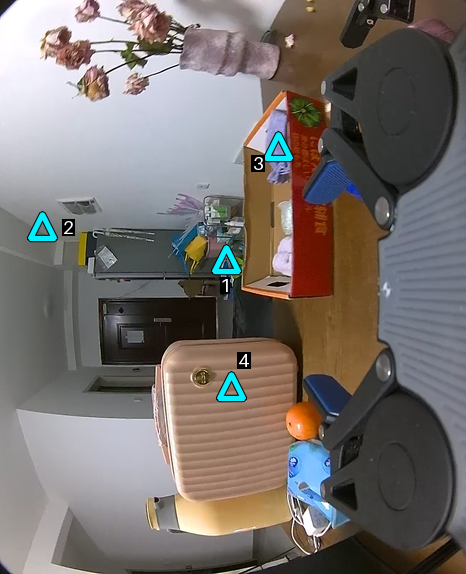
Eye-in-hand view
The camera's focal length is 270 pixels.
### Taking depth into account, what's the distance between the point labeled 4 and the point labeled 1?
Around 98.6 inches

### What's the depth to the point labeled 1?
Around 112.8 inches

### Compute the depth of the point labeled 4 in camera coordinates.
Around 16.1 inches

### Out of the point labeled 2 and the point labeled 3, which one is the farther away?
The point labeled 2

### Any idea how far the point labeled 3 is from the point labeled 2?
Around 120.1 inches

